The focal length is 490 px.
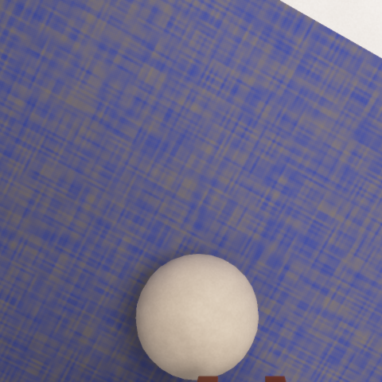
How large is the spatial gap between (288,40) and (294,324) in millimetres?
110

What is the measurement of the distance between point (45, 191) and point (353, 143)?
120mm

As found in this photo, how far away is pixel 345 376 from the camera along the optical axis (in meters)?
0.194

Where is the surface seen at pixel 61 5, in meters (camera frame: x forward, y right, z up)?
(0.185, -0.047, 0.068)

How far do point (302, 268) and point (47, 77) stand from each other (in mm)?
121

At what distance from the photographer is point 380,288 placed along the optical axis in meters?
0.188

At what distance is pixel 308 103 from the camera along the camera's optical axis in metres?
0.181

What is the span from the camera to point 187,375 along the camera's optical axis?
16.0cm

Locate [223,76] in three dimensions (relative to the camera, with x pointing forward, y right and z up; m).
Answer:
(0.183, 0.012, 0.043)

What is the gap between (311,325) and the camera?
0.193m

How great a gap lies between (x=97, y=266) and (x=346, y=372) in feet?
0.357

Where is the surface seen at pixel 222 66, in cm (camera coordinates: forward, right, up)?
(18.2, 1.2, 4.6)

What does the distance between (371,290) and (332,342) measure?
2.6 centimetres

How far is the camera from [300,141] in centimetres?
18.3

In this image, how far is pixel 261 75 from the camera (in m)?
0.181

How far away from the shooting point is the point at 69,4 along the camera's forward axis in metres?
0.184

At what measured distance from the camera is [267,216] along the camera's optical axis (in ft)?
0.618
